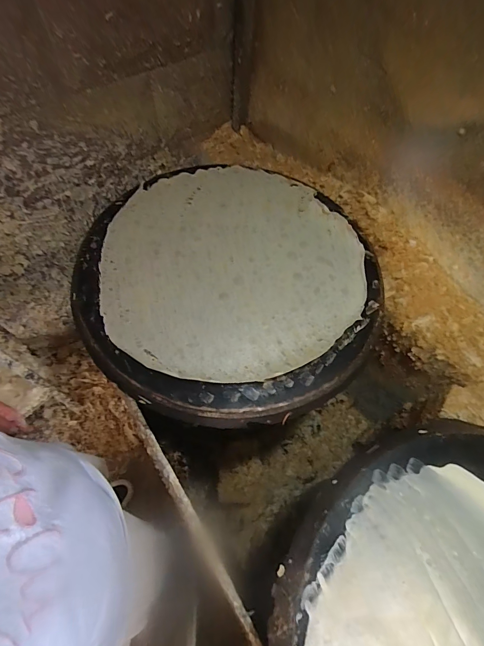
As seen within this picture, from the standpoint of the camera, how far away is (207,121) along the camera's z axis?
0.832 metres

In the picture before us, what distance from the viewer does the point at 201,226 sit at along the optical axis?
66.4 cm

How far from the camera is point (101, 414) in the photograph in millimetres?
1141

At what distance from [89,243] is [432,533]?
74.4cm

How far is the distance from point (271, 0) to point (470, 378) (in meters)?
0.837

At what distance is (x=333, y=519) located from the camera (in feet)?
1.571

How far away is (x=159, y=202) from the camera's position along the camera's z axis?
680mm

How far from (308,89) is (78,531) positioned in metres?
0.884

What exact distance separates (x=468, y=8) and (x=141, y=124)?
61.5 centimetres

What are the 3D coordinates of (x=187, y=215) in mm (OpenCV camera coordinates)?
(-112, -220, 679)

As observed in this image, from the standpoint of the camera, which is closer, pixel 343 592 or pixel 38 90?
pixel 343 592

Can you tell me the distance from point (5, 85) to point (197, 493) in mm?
1140

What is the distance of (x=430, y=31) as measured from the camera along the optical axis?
547 millimetres

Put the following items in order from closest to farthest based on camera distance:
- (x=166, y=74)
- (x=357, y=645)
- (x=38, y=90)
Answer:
(x=357, y=645) → (x=38, y=90) → (x=166, y=74)

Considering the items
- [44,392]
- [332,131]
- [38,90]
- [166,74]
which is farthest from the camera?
[44,392]

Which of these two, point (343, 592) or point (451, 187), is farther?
point (451, 187)

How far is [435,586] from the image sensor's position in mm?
433

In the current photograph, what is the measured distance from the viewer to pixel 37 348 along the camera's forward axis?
1.064m

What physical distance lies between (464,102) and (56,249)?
0.933 metres

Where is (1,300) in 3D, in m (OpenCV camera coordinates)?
(-0.624, -0.057, 0.855)

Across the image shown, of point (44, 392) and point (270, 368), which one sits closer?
point (270, 368)

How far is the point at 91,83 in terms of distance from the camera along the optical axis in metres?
0.603

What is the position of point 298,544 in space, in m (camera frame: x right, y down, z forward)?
(0.083, 0.322, 0.481)
